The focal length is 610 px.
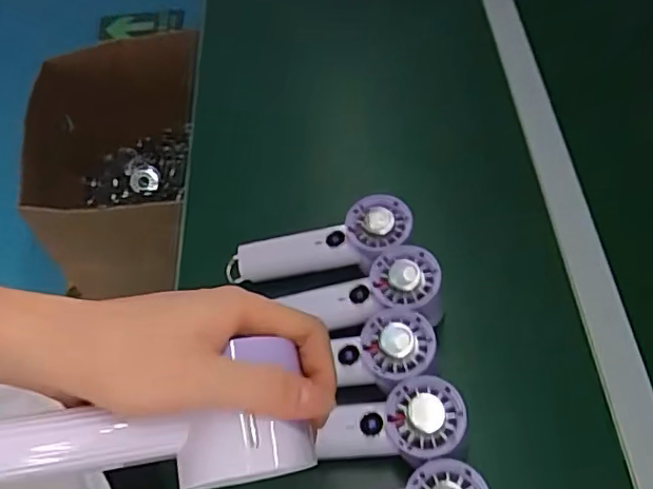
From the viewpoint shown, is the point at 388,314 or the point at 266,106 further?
the point at 266,106

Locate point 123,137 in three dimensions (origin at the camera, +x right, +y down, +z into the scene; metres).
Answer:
(-0.485, -0.257, 1.460)

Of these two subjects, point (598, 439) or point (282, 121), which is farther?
point (282, 121)

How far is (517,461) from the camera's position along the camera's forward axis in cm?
81.6

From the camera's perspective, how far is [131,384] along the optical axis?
24.8 centimetres

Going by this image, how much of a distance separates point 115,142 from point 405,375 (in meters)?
1.17

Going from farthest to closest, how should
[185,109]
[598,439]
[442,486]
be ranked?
[185,109]
[598,439]
[442,486]

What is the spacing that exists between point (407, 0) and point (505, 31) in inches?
9.95

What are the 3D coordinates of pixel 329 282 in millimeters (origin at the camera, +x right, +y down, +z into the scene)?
(3, 38, 597)

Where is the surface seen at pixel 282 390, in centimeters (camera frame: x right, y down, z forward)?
(-1.9, 6.3, 26.2)

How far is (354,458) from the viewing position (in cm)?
50.4

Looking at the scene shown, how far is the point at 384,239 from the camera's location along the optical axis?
58.1 centimetres

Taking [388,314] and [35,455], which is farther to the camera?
[388,314]

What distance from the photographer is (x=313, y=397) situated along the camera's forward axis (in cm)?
27.0

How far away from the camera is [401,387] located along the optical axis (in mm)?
499

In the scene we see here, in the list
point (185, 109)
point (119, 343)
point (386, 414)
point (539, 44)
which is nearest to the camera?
point (119, 343)

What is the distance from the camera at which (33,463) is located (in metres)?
0.25

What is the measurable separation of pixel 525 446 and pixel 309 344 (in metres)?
0.63

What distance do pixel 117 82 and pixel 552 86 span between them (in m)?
0.92

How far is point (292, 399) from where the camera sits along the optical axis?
264mm

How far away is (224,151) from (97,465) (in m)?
1.71

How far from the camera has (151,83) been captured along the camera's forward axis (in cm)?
131.0

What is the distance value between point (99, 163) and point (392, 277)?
114.0 cm
